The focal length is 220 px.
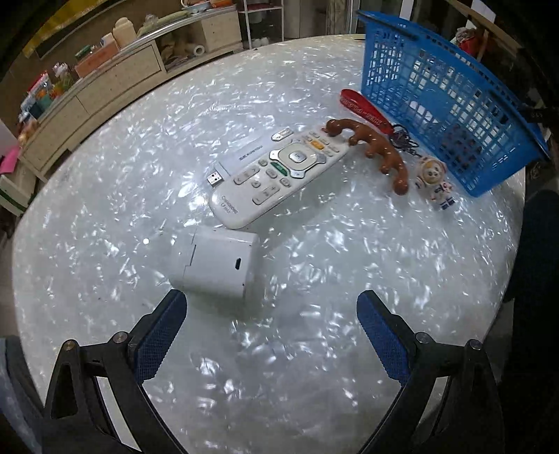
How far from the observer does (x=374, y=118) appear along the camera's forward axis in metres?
0.218

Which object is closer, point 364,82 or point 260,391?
point 260,391

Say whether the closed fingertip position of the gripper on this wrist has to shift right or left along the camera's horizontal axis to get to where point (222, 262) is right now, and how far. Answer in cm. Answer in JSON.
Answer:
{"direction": "left", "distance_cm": 3.5}

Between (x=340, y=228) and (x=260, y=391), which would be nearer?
(x=260, y=391)

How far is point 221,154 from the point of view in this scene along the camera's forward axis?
8.49 inches

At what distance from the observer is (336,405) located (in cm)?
12.5

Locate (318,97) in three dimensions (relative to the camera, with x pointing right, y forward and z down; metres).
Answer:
(0.060, 0.251, -0.185)

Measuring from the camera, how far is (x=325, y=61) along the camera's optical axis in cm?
30.2

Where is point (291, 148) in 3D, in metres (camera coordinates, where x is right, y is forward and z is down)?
(0.015, 0.182, -0.075)

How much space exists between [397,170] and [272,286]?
0.170 meters

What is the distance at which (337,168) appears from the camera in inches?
8.05

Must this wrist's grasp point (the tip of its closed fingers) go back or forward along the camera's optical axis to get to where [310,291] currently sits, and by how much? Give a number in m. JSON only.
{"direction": "forward", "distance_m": 0.031}

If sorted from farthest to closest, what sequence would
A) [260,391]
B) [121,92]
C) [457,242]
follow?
1. [121,92]
2. [457,242]
3. [260,391]

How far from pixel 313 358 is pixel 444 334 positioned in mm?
130

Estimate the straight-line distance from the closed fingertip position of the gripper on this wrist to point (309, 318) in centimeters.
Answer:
4.7

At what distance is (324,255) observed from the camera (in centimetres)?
17.2

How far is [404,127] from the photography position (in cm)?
19.3

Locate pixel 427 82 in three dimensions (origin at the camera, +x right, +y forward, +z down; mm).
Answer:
(163, 143, -161)

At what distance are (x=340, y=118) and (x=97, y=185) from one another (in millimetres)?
334

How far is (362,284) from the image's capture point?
16.2cm

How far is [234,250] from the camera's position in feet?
0.471

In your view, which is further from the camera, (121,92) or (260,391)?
(121,92)

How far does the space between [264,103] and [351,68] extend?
0.208 metres

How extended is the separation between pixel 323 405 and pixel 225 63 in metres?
0.516

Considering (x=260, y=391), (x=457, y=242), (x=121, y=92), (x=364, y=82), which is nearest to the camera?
(x=260, y=391)

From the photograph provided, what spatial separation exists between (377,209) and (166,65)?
1663mm

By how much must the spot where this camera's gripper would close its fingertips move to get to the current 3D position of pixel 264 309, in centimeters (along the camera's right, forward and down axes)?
(-0.8, 2.7, 2.5)
